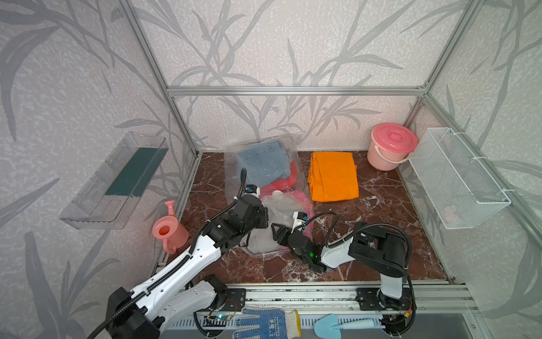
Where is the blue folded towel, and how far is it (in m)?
(265, 162), 1.039 m
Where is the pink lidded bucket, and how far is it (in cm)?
(391, 144), 100.0 cm
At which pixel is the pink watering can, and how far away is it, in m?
(174, 233), 0.797 m
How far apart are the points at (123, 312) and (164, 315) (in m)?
0.118
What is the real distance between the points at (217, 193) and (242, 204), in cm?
53.6
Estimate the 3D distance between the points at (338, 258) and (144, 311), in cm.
46.8
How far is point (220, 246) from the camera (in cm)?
50.4
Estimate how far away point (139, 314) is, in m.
0.383
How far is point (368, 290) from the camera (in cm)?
76.4
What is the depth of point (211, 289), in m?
0.628
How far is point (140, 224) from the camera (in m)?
0.827
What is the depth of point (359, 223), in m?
0.541
